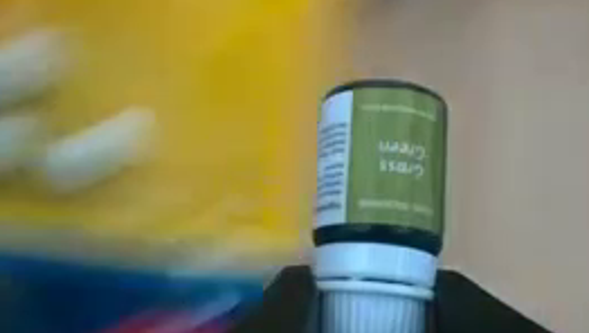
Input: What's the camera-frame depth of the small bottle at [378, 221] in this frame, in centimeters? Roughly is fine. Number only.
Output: 10
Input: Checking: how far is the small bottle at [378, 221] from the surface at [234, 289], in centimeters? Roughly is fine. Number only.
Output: 14
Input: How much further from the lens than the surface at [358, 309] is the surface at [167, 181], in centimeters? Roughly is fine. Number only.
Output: 18
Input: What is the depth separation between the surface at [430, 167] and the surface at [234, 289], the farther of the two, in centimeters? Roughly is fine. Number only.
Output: 13
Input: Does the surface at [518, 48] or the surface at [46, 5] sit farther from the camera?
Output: surface at [518, 48]
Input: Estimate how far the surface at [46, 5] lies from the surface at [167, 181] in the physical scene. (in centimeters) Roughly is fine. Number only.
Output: 8
